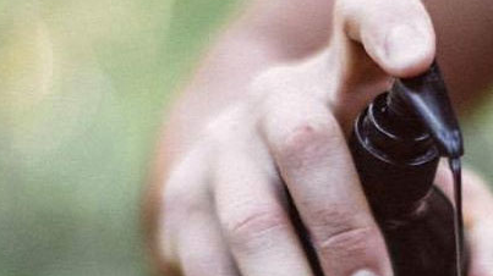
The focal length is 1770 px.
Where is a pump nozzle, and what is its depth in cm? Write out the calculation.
Location: (428, 108)
Edges: (406, 78), (461, 153)
Size in pixels = √((461 - 406)² + (153 - 78)²) = 93 px
True size ≈ 2.7 cm
Distance = focal length × true size / size in pixels = 1770 × 2.7 / 93 = 51.4 cm
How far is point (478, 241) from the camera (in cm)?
61.1
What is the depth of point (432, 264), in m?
0.586
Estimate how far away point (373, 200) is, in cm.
56.4
